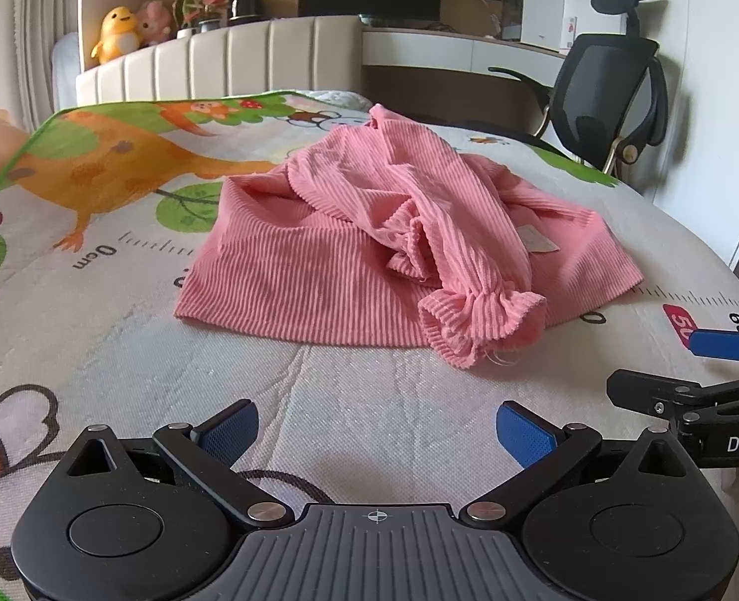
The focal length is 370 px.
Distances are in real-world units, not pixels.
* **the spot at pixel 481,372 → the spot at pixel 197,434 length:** 0.151 m
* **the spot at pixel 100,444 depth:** 0.074 m
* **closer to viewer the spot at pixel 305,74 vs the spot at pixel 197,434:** the spot at pixel 197,434
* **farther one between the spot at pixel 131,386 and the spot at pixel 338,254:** the spot at pixel 338,254
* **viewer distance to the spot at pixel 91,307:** 0.222 m
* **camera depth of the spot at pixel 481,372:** 0.197 m
